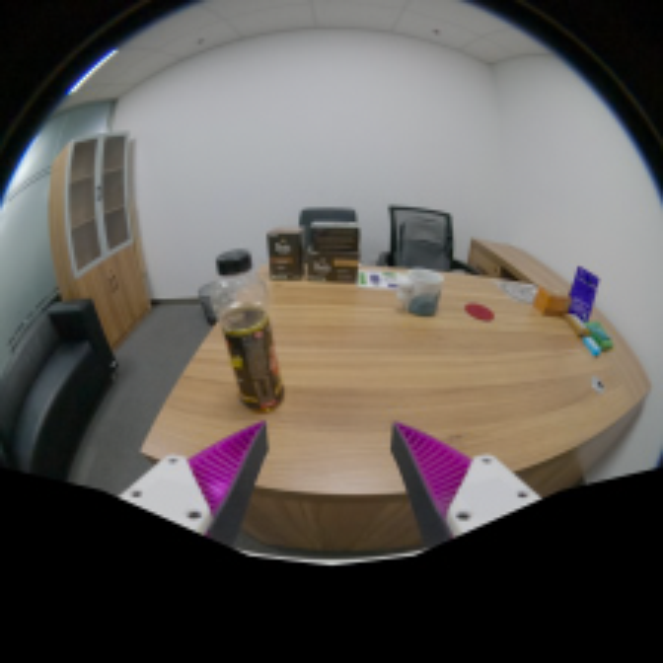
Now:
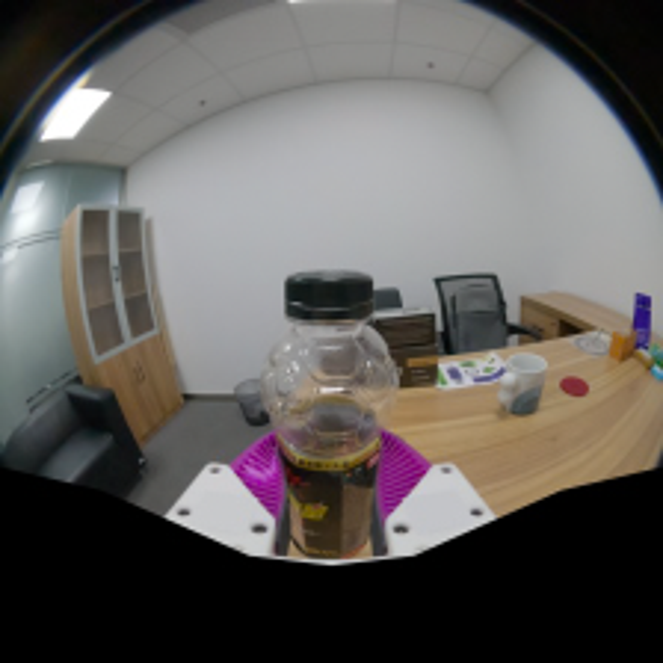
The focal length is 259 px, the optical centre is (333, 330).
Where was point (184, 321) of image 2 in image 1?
[157, 230]
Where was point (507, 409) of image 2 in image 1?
[406, 308]
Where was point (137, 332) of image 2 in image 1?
[113, 244]
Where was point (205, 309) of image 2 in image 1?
[177, 218]
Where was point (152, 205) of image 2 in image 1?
[137, 128]
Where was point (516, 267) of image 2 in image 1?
[476, 213]
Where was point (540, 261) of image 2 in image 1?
[502, 215]
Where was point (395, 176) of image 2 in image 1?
[371, 112]
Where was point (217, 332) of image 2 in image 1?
[186, 240]
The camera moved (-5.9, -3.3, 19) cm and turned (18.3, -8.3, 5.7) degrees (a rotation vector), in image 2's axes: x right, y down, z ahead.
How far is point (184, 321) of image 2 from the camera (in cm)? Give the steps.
Same point in image 1: (157, 230)
Lens distortion: too large to triangulate
Depth ≈ 195.9 cm
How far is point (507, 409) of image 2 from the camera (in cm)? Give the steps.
Same point in image 1: (406, 308)
Lens distortion: too large to triangulate
Depth ≈ 38.9 cm
